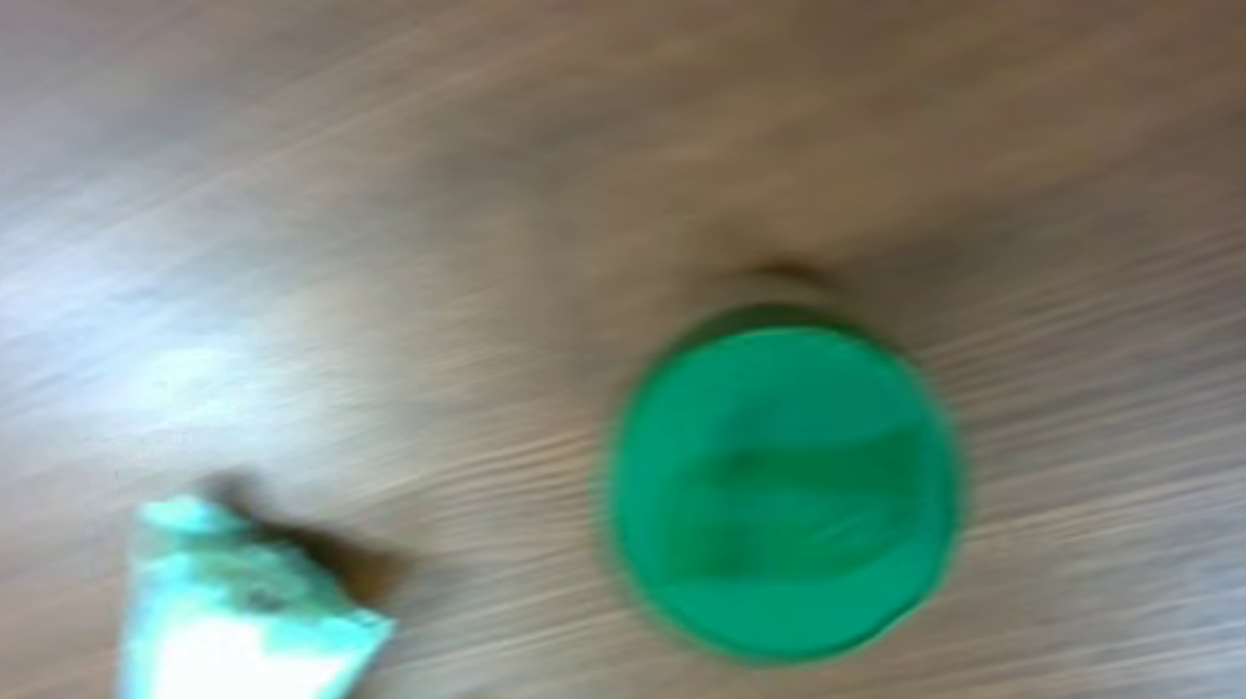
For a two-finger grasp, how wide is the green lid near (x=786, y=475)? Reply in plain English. The green lid near (x=786, y=475) is approximately 6.3 centimeters in width.
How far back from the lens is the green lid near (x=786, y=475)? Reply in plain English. The camera is separated from the green lid near (x=786, y=475) by 15.1 centimeters.
